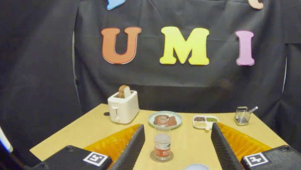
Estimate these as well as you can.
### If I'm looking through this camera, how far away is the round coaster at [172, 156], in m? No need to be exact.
~0.48 m.

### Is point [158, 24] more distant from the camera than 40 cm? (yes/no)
Yes.

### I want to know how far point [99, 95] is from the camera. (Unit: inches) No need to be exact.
~44 in.

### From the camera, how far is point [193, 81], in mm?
~935 mm.

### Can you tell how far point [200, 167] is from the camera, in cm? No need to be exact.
~33 cm.

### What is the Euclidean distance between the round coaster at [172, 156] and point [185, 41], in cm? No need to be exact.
~81 cm.

